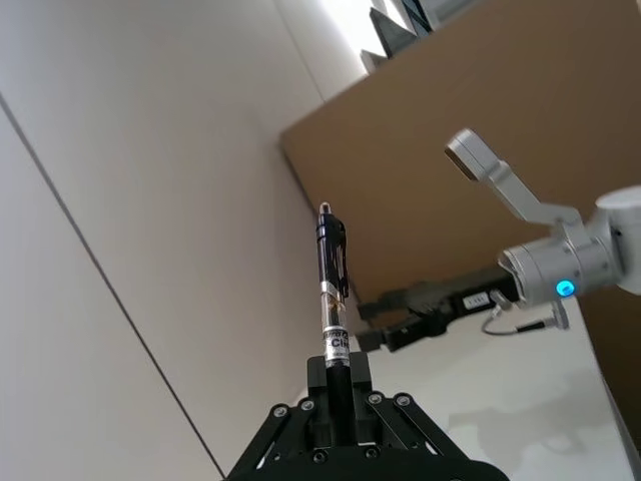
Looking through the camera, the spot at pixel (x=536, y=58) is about 65 cm away.
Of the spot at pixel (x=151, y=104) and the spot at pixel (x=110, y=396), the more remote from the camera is the spot at pixel (x=151, y=104).
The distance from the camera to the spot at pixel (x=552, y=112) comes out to 66 cm.
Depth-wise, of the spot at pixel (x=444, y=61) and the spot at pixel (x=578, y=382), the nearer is the spot at pixel (x=578, y=382).
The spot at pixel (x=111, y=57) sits 61 cm from the camera.
